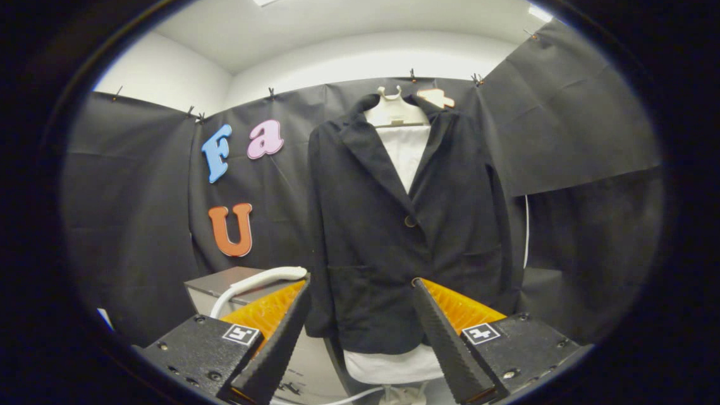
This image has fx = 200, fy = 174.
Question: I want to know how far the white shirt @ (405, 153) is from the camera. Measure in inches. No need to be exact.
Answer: approximately 15 inches

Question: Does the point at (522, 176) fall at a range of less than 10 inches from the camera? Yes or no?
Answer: no

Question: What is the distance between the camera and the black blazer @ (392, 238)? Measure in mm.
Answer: approximately 344 millimetres

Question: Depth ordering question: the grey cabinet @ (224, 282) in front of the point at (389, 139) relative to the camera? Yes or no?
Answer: no

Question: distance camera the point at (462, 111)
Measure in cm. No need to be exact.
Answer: approximately 83 centimetres

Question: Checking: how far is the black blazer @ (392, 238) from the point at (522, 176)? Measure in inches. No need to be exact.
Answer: approximately 28 inches

